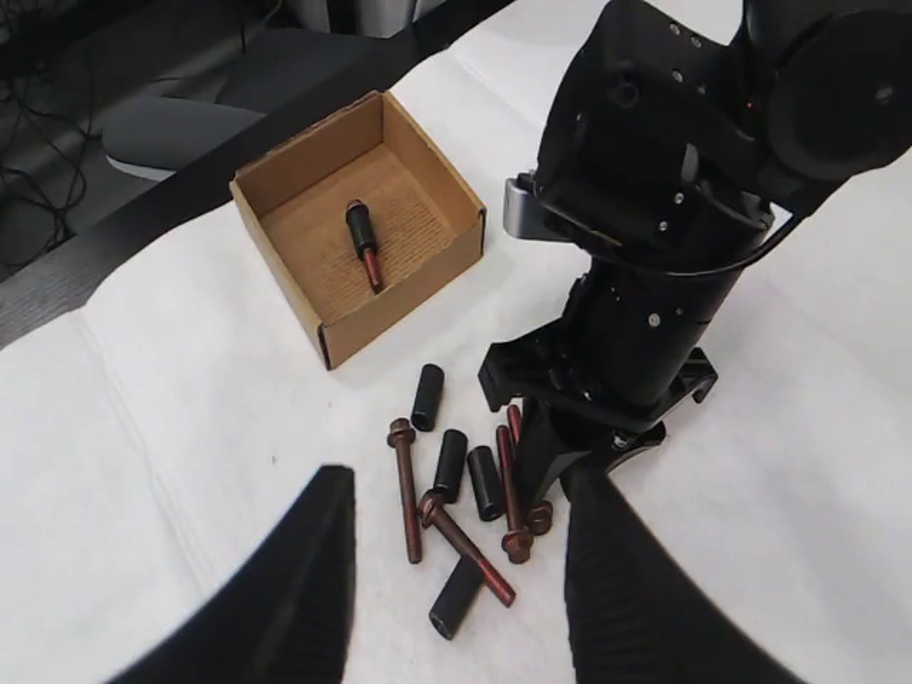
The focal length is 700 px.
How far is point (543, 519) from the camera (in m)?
0.373
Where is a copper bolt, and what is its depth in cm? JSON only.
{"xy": [432, 512], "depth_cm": 37.6}
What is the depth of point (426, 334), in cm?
46.0
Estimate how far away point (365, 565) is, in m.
0.370
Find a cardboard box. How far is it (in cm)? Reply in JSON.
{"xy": [368, 156], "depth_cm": 56.9}
